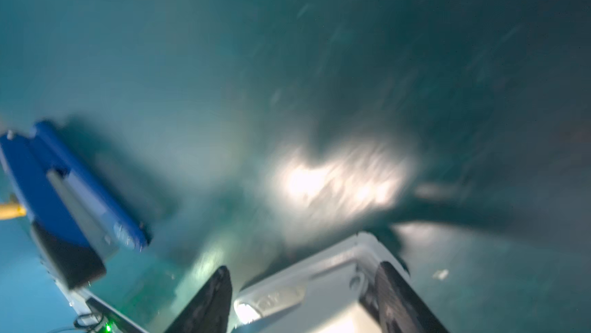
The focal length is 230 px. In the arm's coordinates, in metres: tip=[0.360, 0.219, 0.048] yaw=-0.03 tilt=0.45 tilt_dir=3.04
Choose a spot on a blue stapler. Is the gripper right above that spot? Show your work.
Blue stapler: pixel (71, 198)
Spot straight below the gripper: (323, 222)
Error right in the image: about -0.235 m
Error up in the image: about -0.048 m, ignoring height (the point only appears above the landing spot because of the viewpoint)
Image right, in the arm's axes = (cos(yaw), sin(yaw)) = (cos(-0.03), sin(-0.03)) = (1.000, -0.030)
Image up, in the arm's axes = (-sin(yaw), cos(yaw)) = (0.030, 1.000)
Move = error right * image right + error up * image up = -0.235 * (1.000, -0.030) + (-0.048) * (0.030, 1.000) = (-0.236, -0.041) m
Target = tip + move = (0.360, 0.219) + (-0.236, -0.041) = (0.124, 0.178) m
Distance to move = sqrt((-0.236)^2 + (-0.041)^2) = 0.240 m
Lined up (within 0.02 m)? 0.240 >= 0.02, so no
